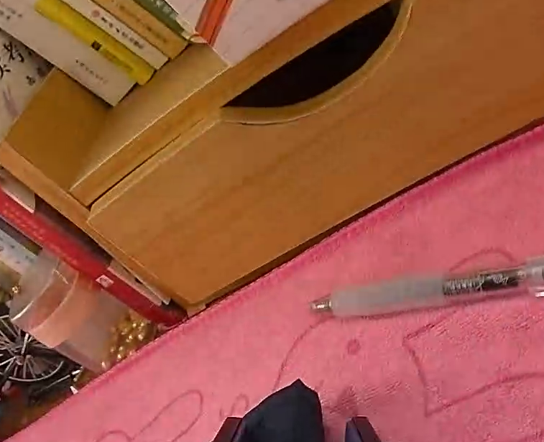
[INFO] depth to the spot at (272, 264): 23.6 cm.
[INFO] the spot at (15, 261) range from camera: 29.3 cm.
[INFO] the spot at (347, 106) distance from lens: 18.6 cm.
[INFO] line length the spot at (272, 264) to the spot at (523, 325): 11.8 cm.
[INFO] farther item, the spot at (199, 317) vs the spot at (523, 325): The spot at (199, 317).
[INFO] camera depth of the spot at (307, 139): 19.5 cm.
